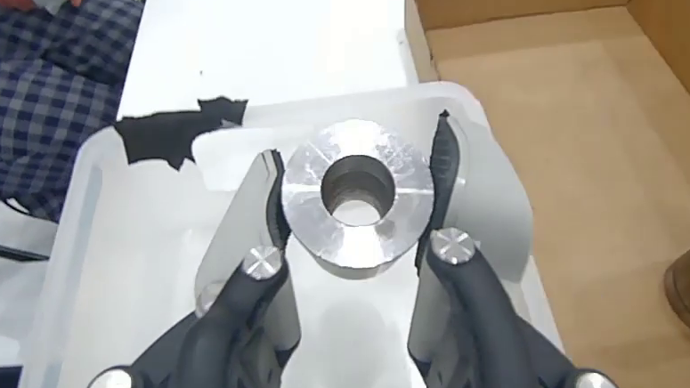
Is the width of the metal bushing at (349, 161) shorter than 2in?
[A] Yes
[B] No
A
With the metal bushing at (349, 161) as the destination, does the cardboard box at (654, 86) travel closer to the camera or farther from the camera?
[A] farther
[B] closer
B
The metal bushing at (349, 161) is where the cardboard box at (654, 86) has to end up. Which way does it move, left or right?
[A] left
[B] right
A
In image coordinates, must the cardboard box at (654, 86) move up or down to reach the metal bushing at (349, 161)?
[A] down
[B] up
A
